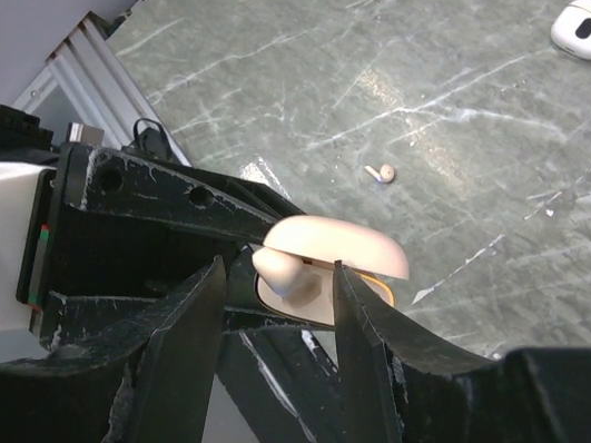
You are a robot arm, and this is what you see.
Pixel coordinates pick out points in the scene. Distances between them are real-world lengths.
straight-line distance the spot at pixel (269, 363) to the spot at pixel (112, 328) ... 405 mm
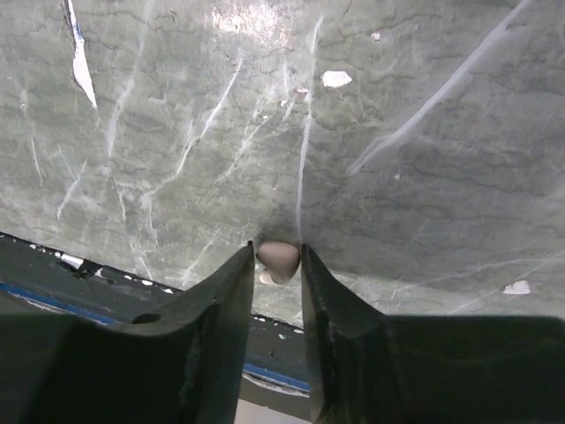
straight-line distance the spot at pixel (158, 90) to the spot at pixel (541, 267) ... 148 mm
